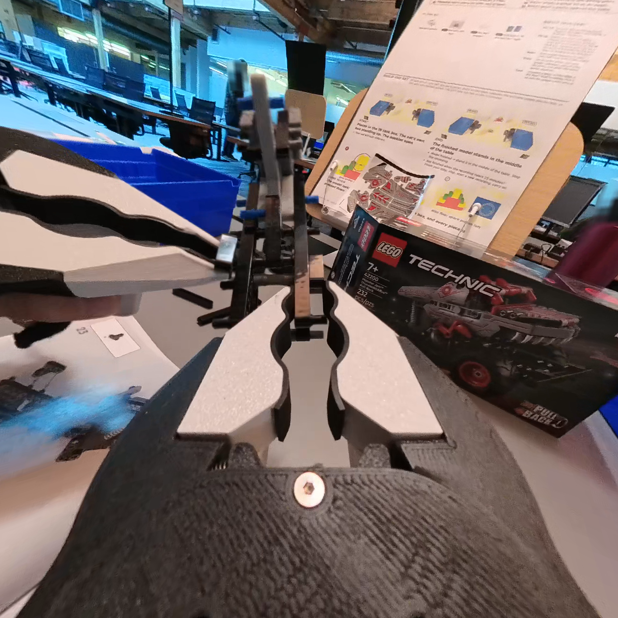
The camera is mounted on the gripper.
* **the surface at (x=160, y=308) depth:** 0.291 metres
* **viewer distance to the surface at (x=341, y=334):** 0.097 metres
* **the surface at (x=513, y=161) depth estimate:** 0.343 metres
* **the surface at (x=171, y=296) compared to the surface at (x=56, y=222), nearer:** the surface at (x=56, y=222)
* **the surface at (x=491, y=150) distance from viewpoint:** 0.354 metres
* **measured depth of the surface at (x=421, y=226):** 0.313 metres
